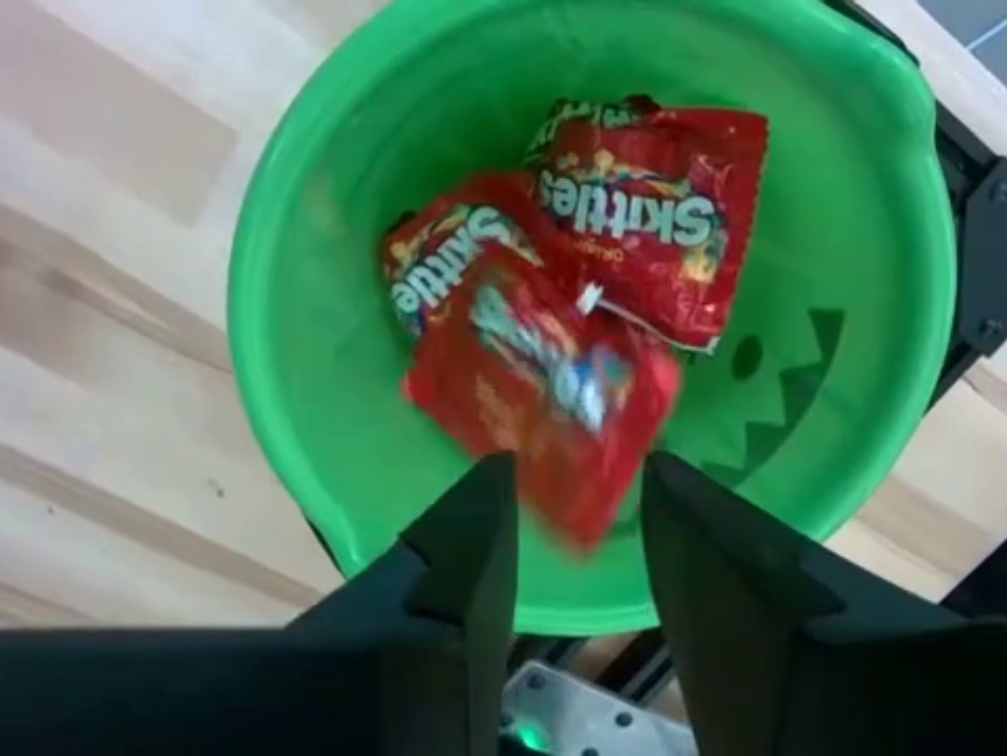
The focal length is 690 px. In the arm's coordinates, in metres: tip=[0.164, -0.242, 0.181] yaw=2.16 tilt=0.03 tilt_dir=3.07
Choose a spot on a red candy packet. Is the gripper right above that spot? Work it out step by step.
Red candy packet: pixel (546, 400)
Spot straight below the gripper: (563, 336)
Offset right in the picture ~ -0.004 m
Offset up in the picture ~ -0.017 m
Picture right, in the arm's axes = (cos(yaw), sin(yaw)) = (cos(2.16), sin(2.16)) = (-0.556, 0.831)
Picture up, in the arm's axes = (-sin(yaw), cos(yaw)) = (-0.831, -0.556)
Move = offset right * picture right + offset up * picture up = -0.004 * (-0.556, 0.831) + (-0.017) * (-0.831, -0.556) = (0.016, 0.006) m
New position = tip + move = (0.164, -0.242) + (0.016, 0.006) = (0.180, -0.236) m
Length of the move = sqrt(0.016**2 + 0.006**2) = 0.017 m
Lined up (within 0.02 m)? 0.017 < 0.02, so yes
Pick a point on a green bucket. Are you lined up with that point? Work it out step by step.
Green bucket: pixel (871, 274)
Spot straight below the gripper: (563, 336)
Offset right in the picture ~ 0.080 m
Offset up in the picture ~ 0.020 m
Picture right, in the arm's axes = (cos(yaw), sin(yaw)) = (cos(2.16), sin(2.16)) = (-0.556, 0.831)
Picture up, in the arm's axes = (-sin(yaw), cos(yaw)) = (-0.831, -0.556)
Move = offset right * picture right + offset up * picture up = 0.080 * (-0.556, 0.831) + 0.020 * (-0.831, -0.556) = (-0.061, 0.055) m
New position = tip + move = (0.164, -0.242) + (-0.061, 0.055) = (0.103, -0.187) m
Length of the move = sqrt((-0.061)**2 + 0.055**2) = 0.082 m
Lined up (within 0.02 m)? 0.082 >= 0.02, so no
